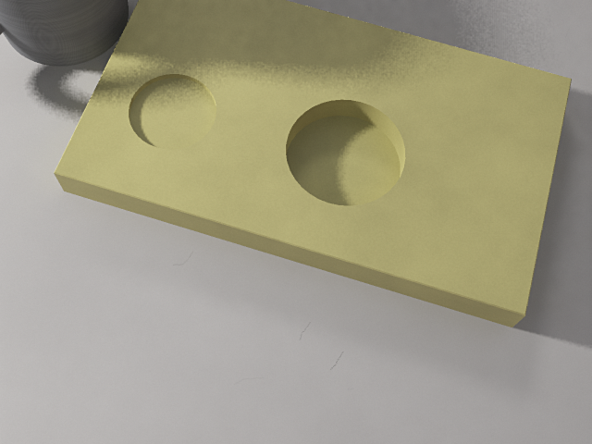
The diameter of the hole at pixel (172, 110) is 1.6 inches.
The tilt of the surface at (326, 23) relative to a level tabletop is 0°.
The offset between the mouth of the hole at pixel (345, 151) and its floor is 0.6 inches.
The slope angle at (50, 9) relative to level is 89°.
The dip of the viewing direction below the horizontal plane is 67°.
